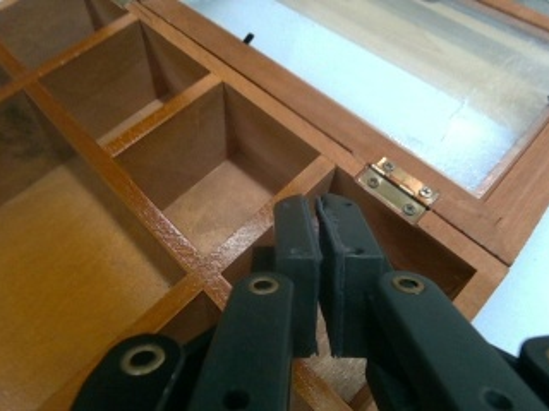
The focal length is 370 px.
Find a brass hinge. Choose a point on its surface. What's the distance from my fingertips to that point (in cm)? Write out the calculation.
Where the fingertips would meet: pixel (308, 226), depth ≈ 11.2 cm
Brass hinge: pixel (386, 182), depth ≈ 13.2 cm
Ahead = object depth - fingertip depth = 13.2 - 11.2 = 2.0 cm
Right of the fingertips ≈ 2.9 cm
Down from the fingertips ≈ -1.5 cm
Distance = √(ahead² + right² + down²) = √(2.0² + 2.9² + (-1.5)²) = 3.8 cm
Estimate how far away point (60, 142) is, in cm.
19.4
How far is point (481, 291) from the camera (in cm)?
11.0
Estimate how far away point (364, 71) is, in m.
0.234
